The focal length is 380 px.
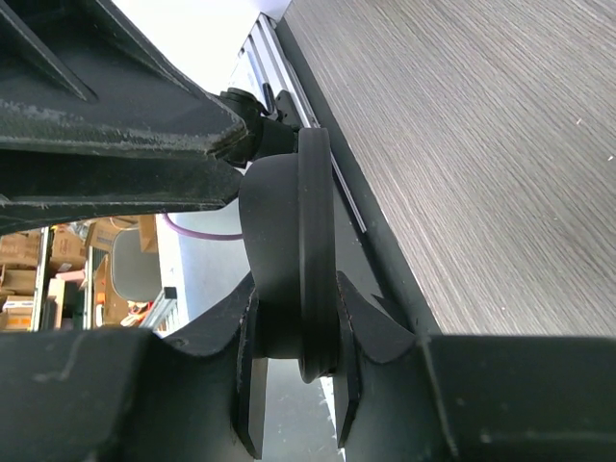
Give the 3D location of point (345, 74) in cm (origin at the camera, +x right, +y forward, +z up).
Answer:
(4.4, 46.8, 19.4)

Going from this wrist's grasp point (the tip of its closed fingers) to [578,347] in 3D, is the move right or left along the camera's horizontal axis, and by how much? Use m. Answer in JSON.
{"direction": "right", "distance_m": 0.027}

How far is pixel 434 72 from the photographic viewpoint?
14.28 inches

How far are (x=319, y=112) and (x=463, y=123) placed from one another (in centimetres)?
22.1

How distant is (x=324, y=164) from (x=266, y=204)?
0.065 ft

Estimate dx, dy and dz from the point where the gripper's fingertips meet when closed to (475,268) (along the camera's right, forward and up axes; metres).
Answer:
(0.139, 0.157, -0.013)

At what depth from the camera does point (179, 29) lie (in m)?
0.658

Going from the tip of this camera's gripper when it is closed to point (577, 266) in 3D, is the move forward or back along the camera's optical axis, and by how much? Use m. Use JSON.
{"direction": "forward", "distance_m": 0.102}

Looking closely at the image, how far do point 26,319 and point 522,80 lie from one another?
397.8 cm

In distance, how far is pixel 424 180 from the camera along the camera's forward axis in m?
0.356

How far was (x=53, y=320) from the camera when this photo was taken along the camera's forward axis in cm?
323.3

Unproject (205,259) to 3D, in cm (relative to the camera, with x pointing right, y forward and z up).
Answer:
(-20.0, 72.4, -5.5)

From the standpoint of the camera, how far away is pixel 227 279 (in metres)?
0.641

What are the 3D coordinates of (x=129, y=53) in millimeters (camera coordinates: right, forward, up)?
(-52, 109, 52)

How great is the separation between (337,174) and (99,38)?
1.199 feet

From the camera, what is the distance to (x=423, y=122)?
366 mm

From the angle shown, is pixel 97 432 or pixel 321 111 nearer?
pixel 97 432

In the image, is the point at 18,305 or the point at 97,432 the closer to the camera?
the point at 97,432

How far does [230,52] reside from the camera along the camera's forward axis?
2.363ft

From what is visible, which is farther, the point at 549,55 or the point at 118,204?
the point at 549,55

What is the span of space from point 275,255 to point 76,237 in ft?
14.031

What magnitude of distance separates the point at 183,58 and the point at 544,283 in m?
0.696

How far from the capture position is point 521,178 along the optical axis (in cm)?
28.7

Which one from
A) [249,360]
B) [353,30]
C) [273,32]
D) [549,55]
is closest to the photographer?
[249,360]

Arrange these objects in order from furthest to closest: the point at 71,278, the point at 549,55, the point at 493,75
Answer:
the point at 71,278 → the point at 493,75 → the point at 549,55

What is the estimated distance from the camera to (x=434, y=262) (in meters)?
0.337

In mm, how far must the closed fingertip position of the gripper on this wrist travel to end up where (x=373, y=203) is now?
273
